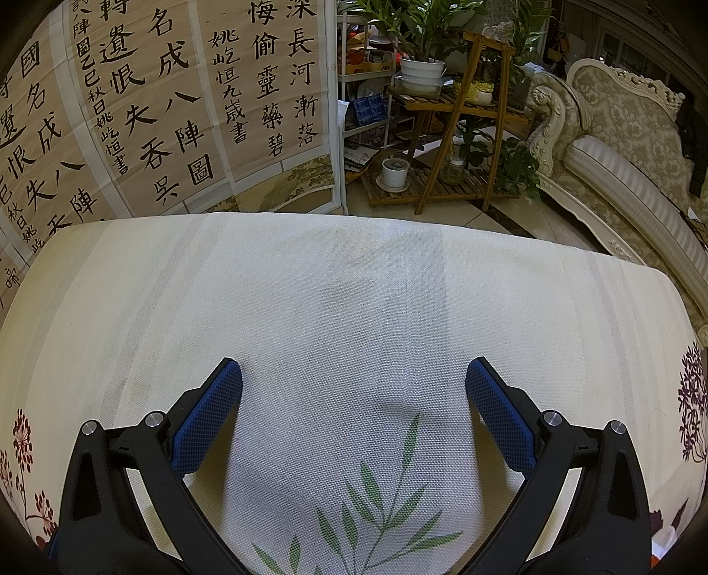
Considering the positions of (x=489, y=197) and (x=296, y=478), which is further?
(x=489, y=197)

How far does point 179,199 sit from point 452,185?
107.5cm

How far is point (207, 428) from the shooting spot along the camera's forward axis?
7.5 cm

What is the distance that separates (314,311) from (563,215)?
5.309 ft

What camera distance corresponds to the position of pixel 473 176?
1.120 metres

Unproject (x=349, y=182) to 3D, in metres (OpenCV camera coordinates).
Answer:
(-0.023, -0.459, 1.152)

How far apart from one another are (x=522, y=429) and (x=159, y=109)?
702 mm

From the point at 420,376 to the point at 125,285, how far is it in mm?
188

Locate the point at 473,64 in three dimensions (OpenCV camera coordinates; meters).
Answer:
(0.373, -0.696, 0.585)

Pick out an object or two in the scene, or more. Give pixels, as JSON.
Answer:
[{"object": "ornate sofa", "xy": [619, 146]}]

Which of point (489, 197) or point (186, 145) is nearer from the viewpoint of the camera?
point (186, 145)

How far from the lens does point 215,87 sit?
42.8cm

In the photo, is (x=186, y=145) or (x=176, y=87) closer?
(x=176, y=87)

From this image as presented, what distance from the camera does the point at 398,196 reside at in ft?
3.568

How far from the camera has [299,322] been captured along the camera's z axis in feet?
0.409

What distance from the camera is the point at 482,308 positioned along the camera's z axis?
0.423 feet

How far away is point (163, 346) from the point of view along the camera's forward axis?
11.3cm

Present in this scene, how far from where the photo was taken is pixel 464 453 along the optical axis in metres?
0.090
